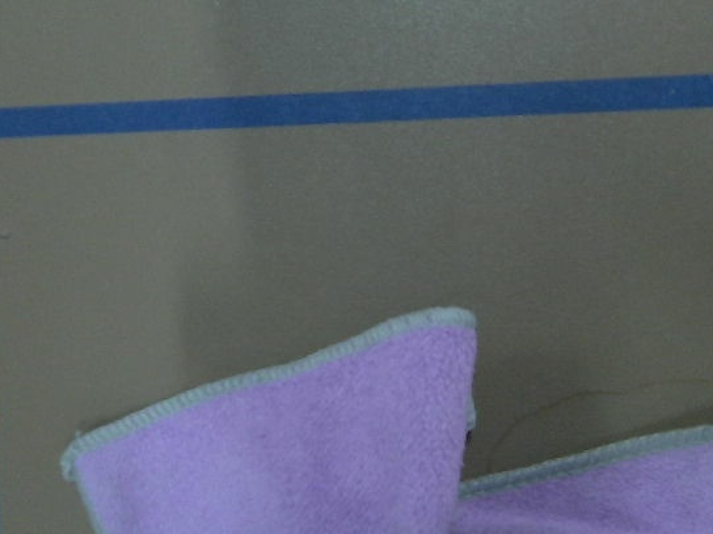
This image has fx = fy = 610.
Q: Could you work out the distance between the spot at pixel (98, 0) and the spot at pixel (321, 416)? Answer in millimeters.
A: Estimated: 151 mm.
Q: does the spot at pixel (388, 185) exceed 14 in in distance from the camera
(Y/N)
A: N
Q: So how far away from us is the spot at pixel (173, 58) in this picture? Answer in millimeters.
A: 197 mm or so.
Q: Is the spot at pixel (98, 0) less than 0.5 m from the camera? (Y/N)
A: Y
